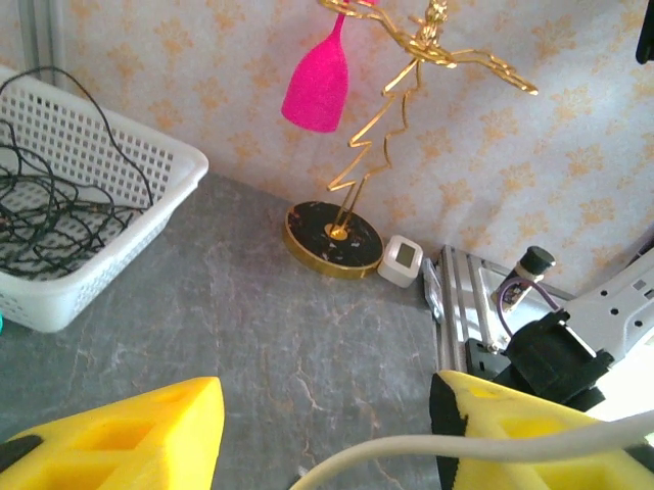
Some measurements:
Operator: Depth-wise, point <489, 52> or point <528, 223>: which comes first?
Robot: Point <489, 52>
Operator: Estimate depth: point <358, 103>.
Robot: ~60.2 centimeters
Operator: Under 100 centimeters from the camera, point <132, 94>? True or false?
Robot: True
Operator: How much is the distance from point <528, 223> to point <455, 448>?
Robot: ~68.4 centimeters
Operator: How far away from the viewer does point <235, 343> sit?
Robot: ~41.7 centimeters
